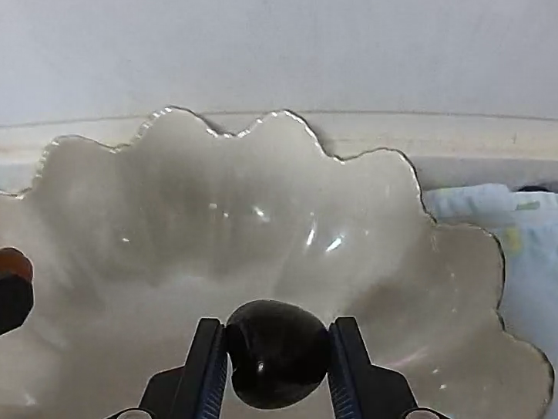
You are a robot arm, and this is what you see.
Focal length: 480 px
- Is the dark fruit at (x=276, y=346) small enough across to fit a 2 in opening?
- yes
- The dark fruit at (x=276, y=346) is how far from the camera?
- around 109 mm
